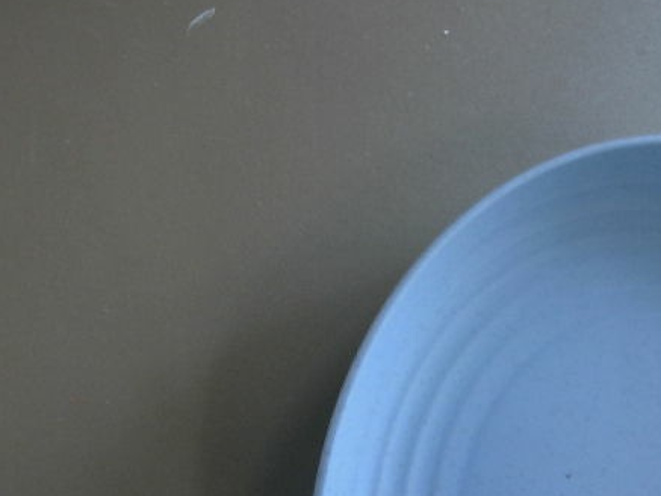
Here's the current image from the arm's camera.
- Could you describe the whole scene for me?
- A light blue plate or shallow bowl with concentric ridges sits at the lower right, partly out of view. The rest of the picture is a plain, dark grey-brown surface with a small pale mark and a few specks on it.
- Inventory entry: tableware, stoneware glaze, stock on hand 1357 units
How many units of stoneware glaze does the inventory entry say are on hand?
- The entry lists 1357 units on hand.
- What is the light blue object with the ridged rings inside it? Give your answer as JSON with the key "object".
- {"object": "plate or shallow bowl"}
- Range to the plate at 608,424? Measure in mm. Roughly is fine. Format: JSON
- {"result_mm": 201}
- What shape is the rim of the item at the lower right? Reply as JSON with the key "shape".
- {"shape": "curved, apparently round"}
